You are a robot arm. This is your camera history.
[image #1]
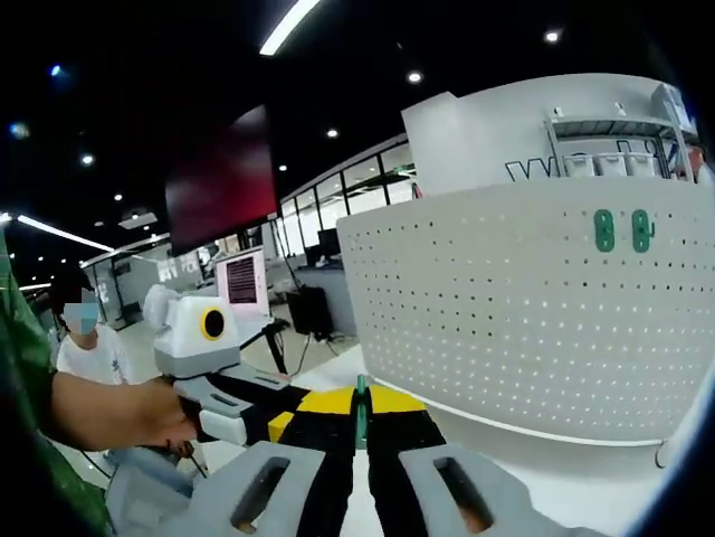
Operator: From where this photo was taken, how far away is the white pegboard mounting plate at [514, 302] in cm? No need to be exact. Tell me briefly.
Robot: I'd estimate 25 cm.
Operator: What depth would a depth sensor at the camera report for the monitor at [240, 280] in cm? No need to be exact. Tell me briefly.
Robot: Close to 77 cm.
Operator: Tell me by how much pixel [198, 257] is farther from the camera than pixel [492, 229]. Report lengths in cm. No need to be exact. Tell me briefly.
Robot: About 404 cm.
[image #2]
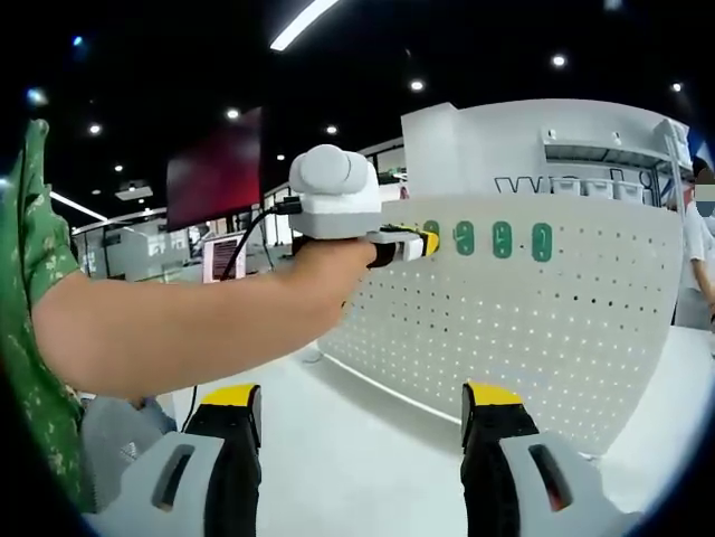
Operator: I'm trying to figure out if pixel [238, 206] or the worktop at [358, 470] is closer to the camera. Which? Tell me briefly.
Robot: It looks like the worktop at [358, 470] is nearer.
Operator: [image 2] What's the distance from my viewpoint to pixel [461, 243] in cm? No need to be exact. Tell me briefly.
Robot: It's about 29 cm away.
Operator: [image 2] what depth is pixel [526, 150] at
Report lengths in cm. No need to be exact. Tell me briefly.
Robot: Looks like 179 cm.
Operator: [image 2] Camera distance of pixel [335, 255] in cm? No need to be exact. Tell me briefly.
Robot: Its depth is about 19 cm.
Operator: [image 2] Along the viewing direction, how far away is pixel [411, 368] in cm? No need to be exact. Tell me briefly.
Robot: It's about 40 cm away.
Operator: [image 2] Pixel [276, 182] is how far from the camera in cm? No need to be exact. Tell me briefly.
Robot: 558 cm from the camera.
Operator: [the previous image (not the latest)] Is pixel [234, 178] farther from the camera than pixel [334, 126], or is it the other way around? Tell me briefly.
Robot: Pixel [334, 126] is further.
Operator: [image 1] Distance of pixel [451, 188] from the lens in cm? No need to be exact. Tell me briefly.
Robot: 238 cm or so.
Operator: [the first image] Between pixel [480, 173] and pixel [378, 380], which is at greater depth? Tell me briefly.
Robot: Pixel [480, 173] lies farther out.
